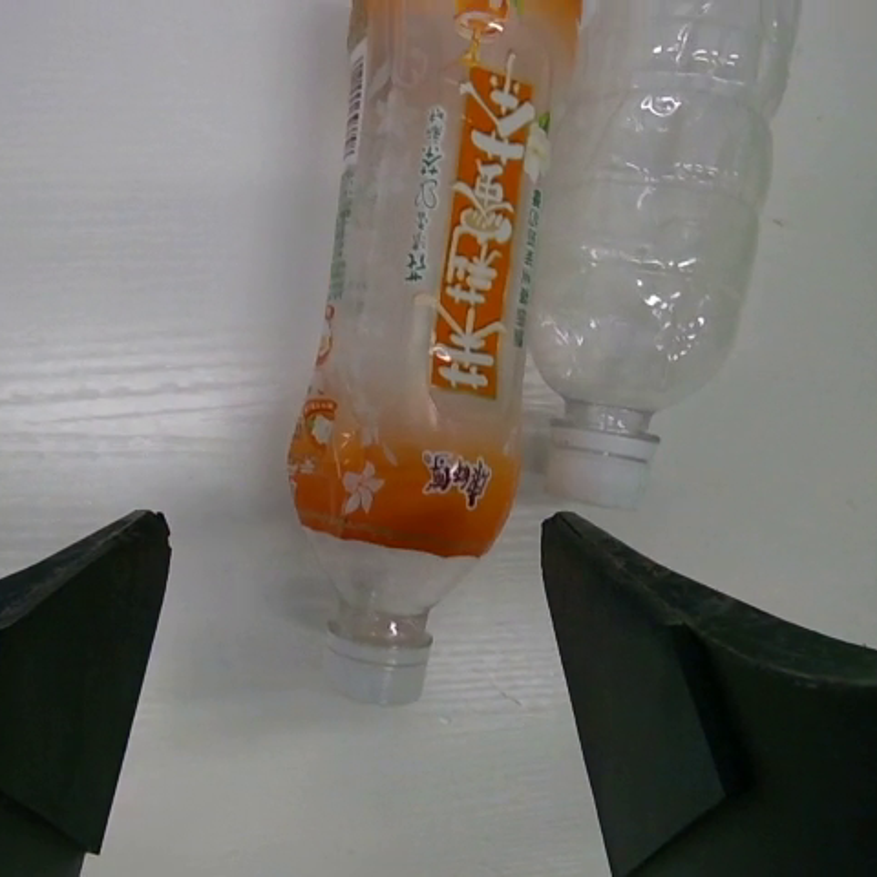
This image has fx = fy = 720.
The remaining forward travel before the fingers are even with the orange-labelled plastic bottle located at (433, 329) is 54 millimetres.
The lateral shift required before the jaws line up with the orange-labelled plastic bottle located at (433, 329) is 19 millimetres right.
